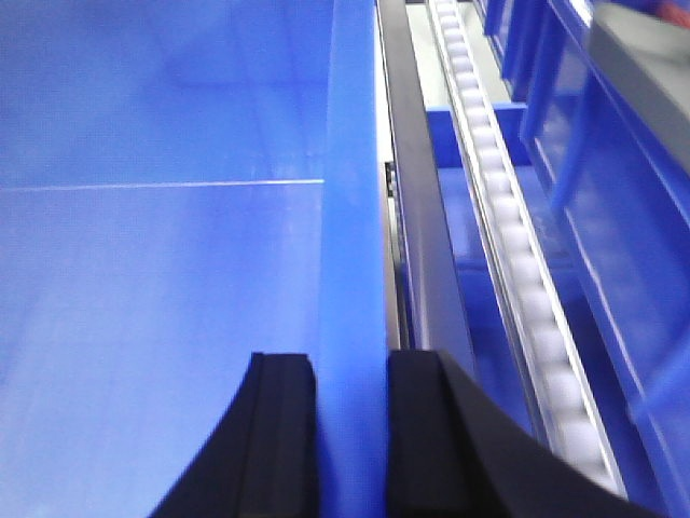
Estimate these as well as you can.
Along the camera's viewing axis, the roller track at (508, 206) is 47.4 centimetres out.
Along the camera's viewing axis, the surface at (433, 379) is 9.8 centimetres out.
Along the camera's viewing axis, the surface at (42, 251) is 32.6 centimetres out.
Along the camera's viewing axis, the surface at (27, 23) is 25.2 centimetres out.
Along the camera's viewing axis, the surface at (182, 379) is 27.3 centimetres out.
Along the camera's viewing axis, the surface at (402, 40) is 57.1 centimetres out.
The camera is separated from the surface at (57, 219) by 31.9 centimetres.
